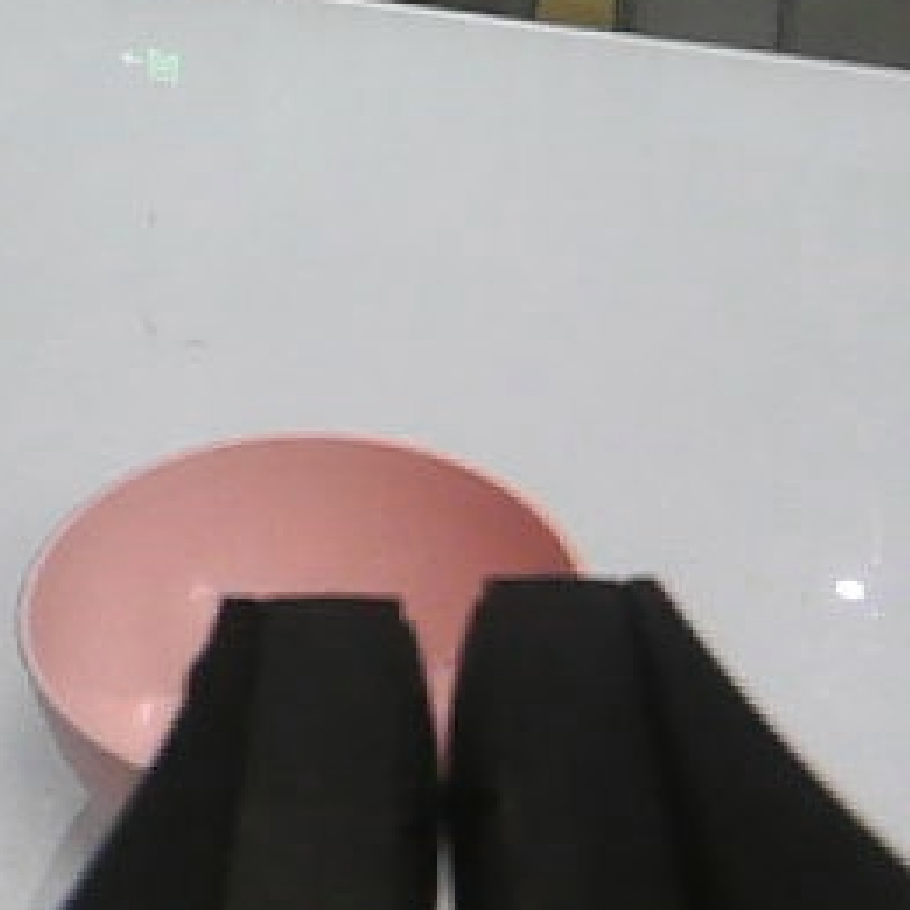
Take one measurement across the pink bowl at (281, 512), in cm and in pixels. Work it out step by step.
Actual size ≈ 13.2 cm
Edges: (27, 653), (555, 528)
Apparent size = √((555 - 27)² + (653 - 528)²) = 543 px
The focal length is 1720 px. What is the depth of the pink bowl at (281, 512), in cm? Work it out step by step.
Depth = focal length · actual size / apparent size = 1720 · 13.2 / 543 = 41.8 cm
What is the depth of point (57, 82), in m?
0.84
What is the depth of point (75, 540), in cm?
42.1
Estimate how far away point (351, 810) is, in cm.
8.8
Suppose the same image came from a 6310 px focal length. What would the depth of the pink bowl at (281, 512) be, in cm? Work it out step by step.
Depth = focal length · actual size / apparent size = 6310 · 13.2 / 543 = 153.4 cm
